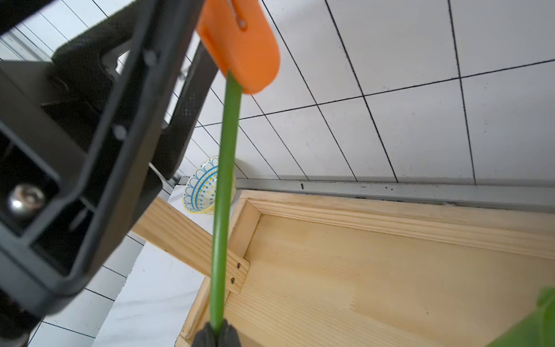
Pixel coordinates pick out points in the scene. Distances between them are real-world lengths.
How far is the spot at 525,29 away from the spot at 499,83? Around 4.6 centimetres, point to point.
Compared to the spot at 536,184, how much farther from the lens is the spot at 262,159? Close to 14.6 centimetres.
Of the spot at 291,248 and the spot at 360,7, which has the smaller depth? The spot at 360,7 is in front.
